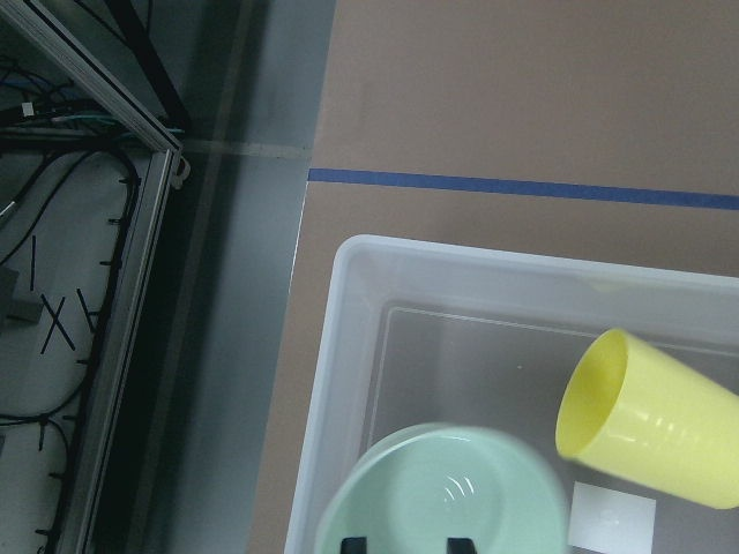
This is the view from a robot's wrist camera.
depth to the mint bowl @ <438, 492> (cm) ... 30.2
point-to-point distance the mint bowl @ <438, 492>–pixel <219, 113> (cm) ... 130.4
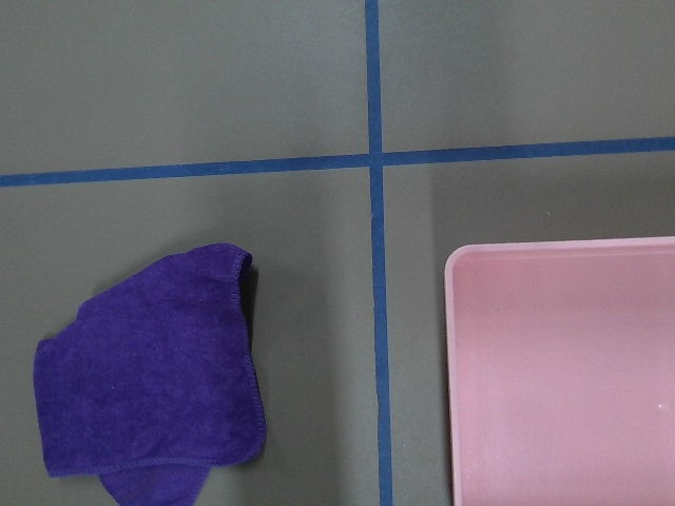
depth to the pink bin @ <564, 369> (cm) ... 35.8
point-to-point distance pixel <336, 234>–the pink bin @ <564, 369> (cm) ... 19.7
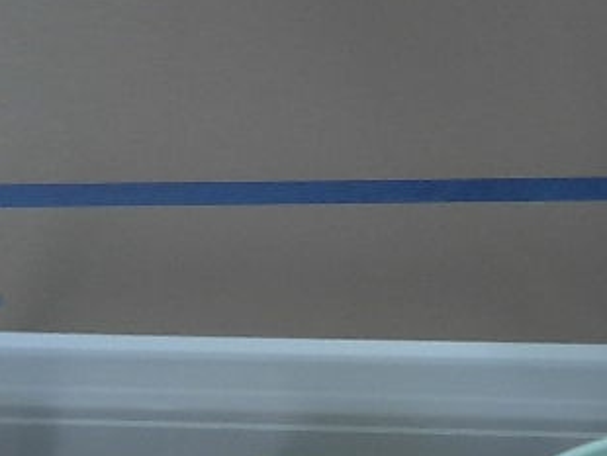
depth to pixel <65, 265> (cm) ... 36.4
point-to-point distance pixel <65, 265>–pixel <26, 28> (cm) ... 10.7
